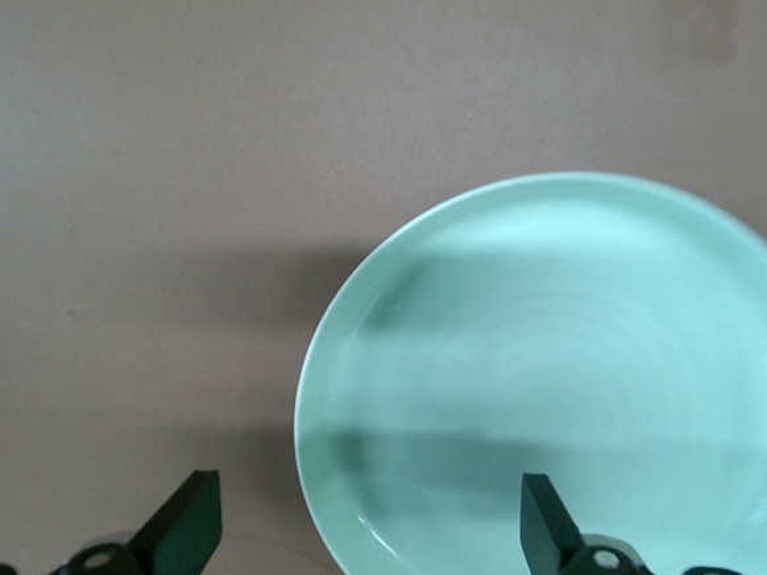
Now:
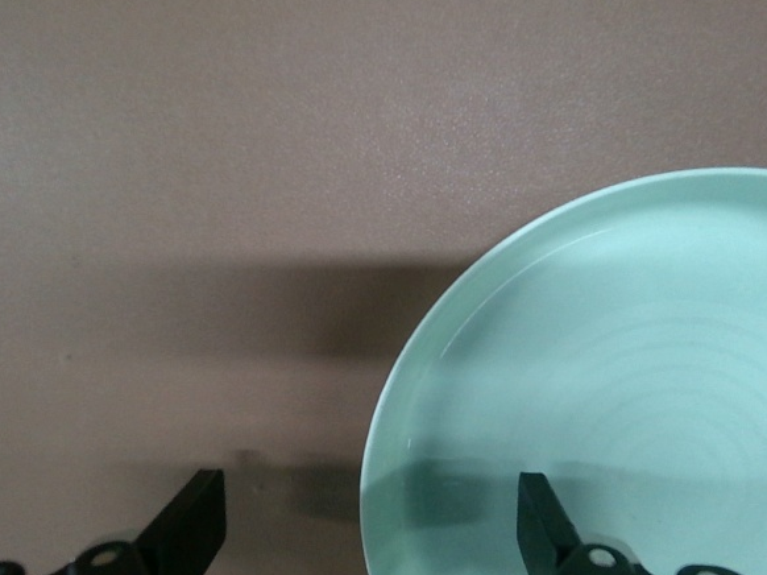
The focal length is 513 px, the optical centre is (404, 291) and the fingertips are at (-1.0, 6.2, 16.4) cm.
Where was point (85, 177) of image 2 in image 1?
[81, 166]
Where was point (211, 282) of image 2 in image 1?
[183, 255]
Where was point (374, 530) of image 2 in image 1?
[310, 472]
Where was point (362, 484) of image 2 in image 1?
[296, 434]
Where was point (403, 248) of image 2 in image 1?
[335, 231]
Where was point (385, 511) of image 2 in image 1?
[317, 457]
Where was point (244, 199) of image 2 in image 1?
[209, 188]
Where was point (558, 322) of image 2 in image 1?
[452, 295]
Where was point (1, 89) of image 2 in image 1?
[13, 92]
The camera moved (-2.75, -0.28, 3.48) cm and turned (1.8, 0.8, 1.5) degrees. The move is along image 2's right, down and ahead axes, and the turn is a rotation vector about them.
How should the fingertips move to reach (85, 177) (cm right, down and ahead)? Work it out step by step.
Match in image 1: (81, 166)
Lens distortion: small, but the point shifts too little to triangulate reliably
Depth by eye: about 15.2 cm
Right of the camera = (x - centre x) * depth / focal length = (85 - 404) * 15.2 / 513 = -9.5 cm
Down from the camera = (y - centre y) * depth / focal length = (177 - 291) * 15.2 / 513 = -3.4 cm
Offset = (right, down, depth) - fingertips = (-9.5, -3.4, 15.2) - (-1.0, 6.2, 16.4) = (-8.5, -9.6, -1.2) cm
Between the fingers? no
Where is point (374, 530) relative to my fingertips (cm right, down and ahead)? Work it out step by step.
Match in image 1: (310, 472)
Lens distortion: small
Corrected for the turn = (310, 472) rotated by (-1.8, -0.8, -1.5) degrees = (306, 493)
Shift in x = 306 - 374 = -68 px
Pixels from centre = 306 - 404 = -98 px
Depth = (focal length * move right - pixels from centre * move ahead) / shift = (513 * (-2.75) - (-98) * 3.48) / (-68) = (-1410.75 - (-341.04)) / (-68) = -1069.71 / (-68) = 15.7 cm
Right of the camera = (x - centre x) * depth / focal length = (374 - 404) * 15.7 / 513 = -0.9 cm
Down from the camera = (y - centre y) * depth / focal length = (530 - 291) * 15.7 / 513 = 7.3 cm
Offset = (right, down, depth) - fingertips = (-0.9, 7.3, 15.7) - (-1.0, 6.2, 16.4) = (0.1, 1.1, -0.7) cm
Between the fingers? maybe
